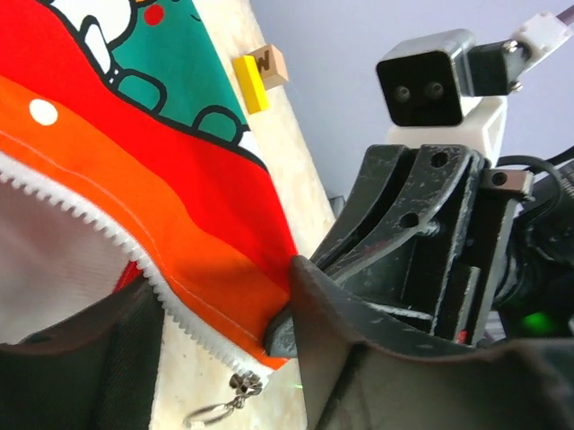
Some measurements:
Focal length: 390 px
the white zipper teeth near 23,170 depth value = 10.4 centimetres.
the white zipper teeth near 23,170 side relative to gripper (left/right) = Left.
